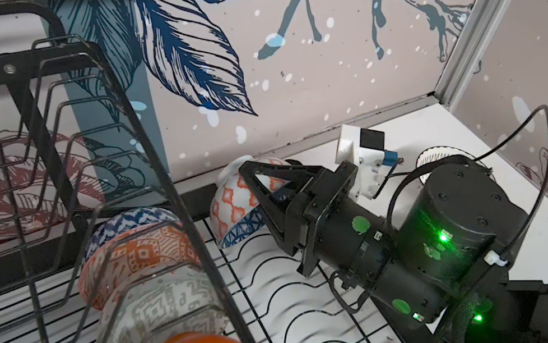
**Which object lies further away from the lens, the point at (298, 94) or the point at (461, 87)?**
The point at (461, 87).

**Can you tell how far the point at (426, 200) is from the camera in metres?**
Approx. 0.237 m.

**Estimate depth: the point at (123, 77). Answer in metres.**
Approx. 0.442 m.

